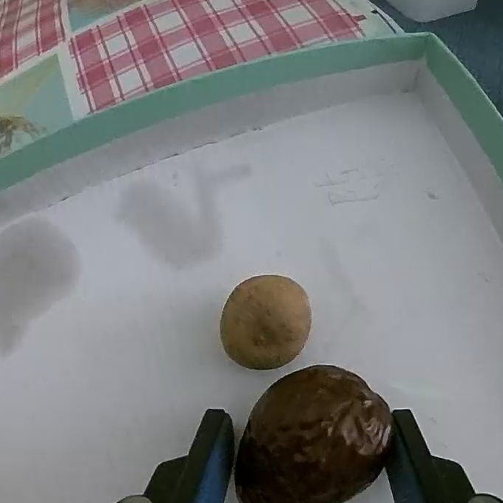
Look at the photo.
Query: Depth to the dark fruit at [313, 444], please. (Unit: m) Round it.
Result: 0.10 m
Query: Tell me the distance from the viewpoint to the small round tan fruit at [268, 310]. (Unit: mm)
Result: 116 mm
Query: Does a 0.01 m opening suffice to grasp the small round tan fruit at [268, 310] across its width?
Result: no
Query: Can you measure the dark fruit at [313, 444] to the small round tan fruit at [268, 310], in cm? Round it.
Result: 4 cm
